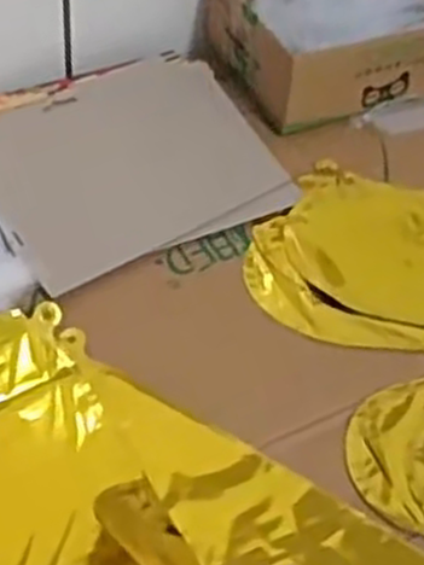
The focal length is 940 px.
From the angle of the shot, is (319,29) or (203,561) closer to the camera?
(203,561)

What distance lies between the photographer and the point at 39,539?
0.482 metres

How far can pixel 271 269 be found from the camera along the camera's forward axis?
0.611 meters

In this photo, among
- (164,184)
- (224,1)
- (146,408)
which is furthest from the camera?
(224,1)

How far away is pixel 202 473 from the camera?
0.514m

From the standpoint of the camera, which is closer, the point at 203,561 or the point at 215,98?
the point at 203,561

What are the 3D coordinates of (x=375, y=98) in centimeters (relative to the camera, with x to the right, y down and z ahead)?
(12.4, -14.1, 71.1)

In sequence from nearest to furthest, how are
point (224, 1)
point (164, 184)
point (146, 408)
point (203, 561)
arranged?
point (203, 561)
point (146, 408)
point (164, 184)
point (224, 1)

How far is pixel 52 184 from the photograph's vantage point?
612 mm

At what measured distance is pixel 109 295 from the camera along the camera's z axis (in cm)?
60.2

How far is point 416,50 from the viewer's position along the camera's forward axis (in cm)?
68.7

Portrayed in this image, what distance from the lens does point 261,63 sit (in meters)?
0.679

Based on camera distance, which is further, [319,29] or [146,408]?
[319,29]

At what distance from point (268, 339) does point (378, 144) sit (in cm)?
20.2

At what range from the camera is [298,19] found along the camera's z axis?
726 mm

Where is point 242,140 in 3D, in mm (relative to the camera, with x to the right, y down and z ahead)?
(22, -103, 673)

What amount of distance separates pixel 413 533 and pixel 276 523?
7.3cm

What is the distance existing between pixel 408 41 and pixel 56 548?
433mm

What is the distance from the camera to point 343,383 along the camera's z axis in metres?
0.575

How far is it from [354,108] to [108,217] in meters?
0.220

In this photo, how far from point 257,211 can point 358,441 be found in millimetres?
183

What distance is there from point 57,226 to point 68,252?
2.0 cm

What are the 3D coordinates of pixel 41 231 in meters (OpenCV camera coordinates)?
(-0.107, -0.033, 0.589)
